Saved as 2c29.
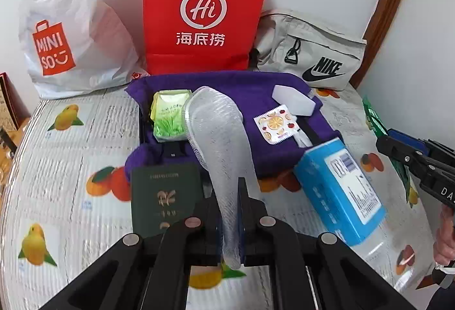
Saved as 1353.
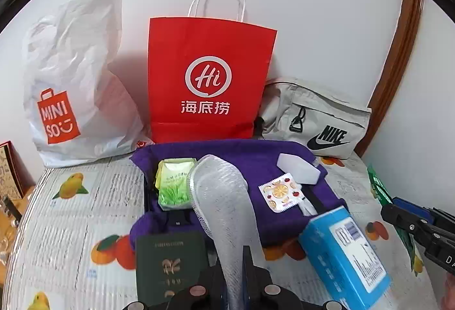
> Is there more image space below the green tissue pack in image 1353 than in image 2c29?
no
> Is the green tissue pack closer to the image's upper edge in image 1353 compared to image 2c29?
no
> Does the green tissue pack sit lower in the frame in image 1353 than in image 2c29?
yes
